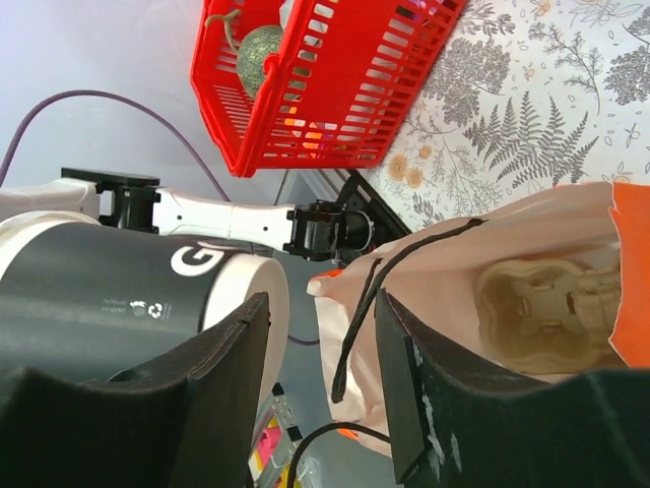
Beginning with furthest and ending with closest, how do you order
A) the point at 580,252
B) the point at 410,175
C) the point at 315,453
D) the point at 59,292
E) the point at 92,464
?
1. the point at 315,453
2. the point at 410,175
3. the point at 580,252
4. the point at 59,292
5. the point at 92,464

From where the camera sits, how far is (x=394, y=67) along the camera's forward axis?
51.2 cm

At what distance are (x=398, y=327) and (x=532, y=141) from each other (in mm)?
407

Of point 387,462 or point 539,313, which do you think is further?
point 387,462

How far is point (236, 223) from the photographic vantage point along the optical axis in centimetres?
55.3

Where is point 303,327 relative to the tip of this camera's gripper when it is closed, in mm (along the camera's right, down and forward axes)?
(-44, 143, 665)

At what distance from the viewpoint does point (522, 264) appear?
36.2cm

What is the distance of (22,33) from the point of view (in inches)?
22.06

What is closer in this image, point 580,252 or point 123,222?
point 580,252

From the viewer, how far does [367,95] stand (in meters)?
0.51

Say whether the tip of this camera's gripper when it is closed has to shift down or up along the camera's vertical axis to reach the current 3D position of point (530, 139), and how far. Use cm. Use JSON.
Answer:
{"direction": "up", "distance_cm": 13.7}

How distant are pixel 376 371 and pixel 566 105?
329 millimetres

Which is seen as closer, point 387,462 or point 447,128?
point 447,128

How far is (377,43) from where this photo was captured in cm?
46.9

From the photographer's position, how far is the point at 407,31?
481 mm

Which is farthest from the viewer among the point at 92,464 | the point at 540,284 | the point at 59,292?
the point at 540,284

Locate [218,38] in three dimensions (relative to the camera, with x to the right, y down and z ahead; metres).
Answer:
(-0.174, -0.344, 0.647)

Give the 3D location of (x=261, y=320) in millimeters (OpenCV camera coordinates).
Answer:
(-21, 23, 129)

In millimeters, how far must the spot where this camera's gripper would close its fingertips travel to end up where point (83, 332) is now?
93

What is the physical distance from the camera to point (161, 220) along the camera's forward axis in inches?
21.56

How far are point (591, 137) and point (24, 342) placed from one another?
459 mm

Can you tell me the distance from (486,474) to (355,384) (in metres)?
0.25

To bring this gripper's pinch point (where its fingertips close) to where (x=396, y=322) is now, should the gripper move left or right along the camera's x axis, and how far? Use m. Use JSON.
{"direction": "right", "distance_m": 0.021}

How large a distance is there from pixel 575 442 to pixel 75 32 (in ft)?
2.48

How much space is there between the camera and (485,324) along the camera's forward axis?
0.39 metres

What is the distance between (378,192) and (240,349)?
56.2cm

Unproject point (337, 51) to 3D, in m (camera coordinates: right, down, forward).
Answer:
(0.014, -0.224, 0.451)
